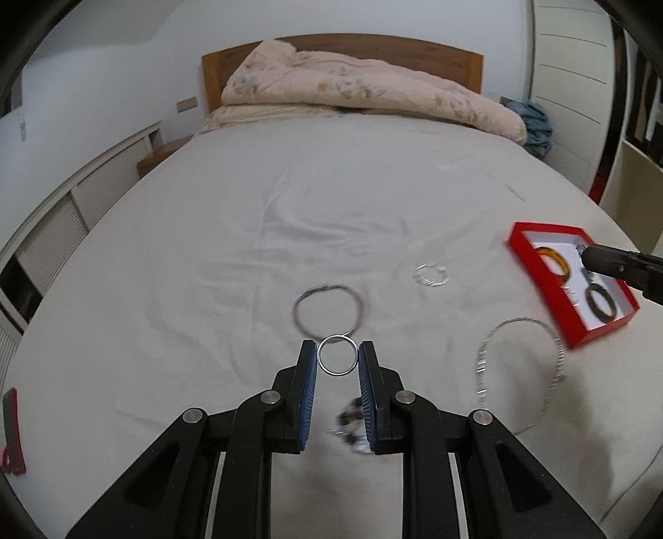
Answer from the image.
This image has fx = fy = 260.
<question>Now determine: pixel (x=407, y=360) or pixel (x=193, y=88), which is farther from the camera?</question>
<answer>pixel (x=193, y=88)</answer>
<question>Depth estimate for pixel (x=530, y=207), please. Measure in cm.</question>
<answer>43.1cm</answer>
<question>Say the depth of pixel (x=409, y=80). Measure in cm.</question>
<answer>96.7cm</answer>
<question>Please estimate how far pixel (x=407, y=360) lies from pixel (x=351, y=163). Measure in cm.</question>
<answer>47.0cm</answer>
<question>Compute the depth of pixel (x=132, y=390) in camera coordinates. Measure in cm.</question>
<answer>18.5cm</answer>
